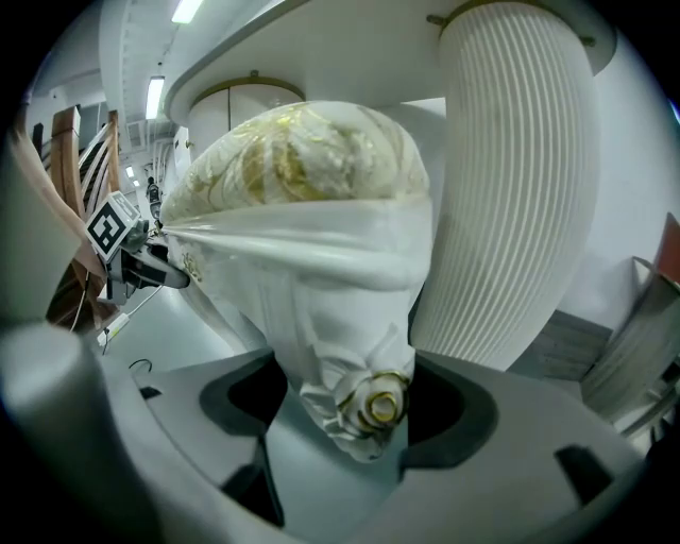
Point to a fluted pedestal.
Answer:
[511,180]

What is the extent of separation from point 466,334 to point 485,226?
7.54 inches

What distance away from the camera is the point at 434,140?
17.09 inches

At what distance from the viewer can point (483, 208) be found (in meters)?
0.174

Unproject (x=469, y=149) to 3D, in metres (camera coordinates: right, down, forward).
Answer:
(0.185, -0.181, 0.167)

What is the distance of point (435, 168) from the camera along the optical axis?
45.7cm

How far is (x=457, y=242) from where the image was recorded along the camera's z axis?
230 millimetres

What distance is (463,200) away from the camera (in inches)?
7.96

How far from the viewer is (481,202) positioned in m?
0.174

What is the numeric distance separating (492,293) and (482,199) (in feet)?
0.465

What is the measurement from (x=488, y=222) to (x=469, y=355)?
0.250 m

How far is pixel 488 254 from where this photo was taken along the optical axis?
0.612 ft

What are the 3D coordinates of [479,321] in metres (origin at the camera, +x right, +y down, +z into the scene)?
(0.233, 0.086, 0.222)

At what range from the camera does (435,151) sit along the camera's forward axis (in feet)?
1.467

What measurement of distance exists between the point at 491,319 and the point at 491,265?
9.6 cm
